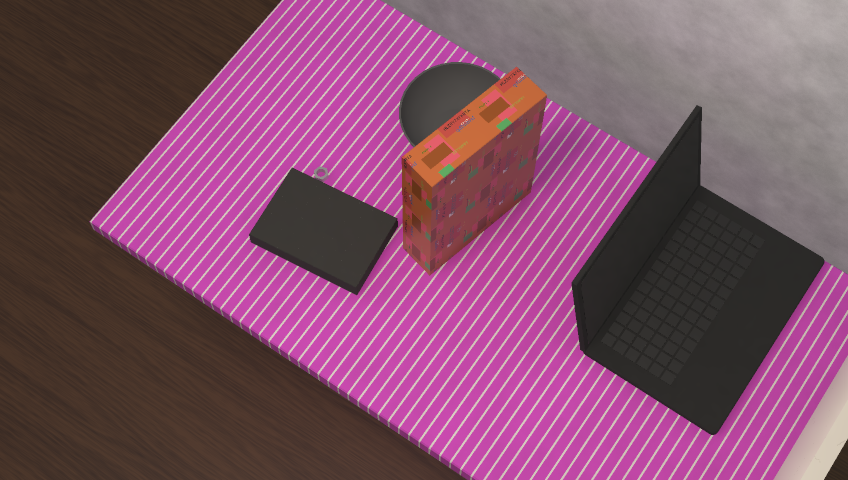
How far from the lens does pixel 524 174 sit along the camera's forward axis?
1.987 metres

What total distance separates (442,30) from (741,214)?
0.673 metres

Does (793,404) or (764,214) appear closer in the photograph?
(793,404)

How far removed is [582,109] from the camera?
238.4cm

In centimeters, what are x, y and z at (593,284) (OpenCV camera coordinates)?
(21.9, 5.8, 185.1)

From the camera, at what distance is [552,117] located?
6.963 ft

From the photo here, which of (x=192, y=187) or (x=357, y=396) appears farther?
(x=192, y=187)

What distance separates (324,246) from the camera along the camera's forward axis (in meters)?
2.001

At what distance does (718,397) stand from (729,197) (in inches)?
19.44

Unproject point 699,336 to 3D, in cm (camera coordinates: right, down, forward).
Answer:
(37.9, 13.3, 196.7)

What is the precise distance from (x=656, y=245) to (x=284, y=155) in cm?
55.4

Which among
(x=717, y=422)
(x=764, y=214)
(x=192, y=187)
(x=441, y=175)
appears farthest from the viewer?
(x=764, y=214)

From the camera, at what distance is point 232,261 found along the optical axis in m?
2.023

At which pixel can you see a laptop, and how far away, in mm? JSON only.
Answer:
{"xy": [688, 289], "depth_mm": 1995}

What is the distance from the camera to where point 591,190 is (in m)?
2.073

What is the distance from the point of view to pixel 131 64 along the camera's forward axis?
2964mm

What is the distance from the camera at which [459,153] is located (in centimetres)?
178.0

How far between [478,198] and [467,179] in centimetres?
9.2
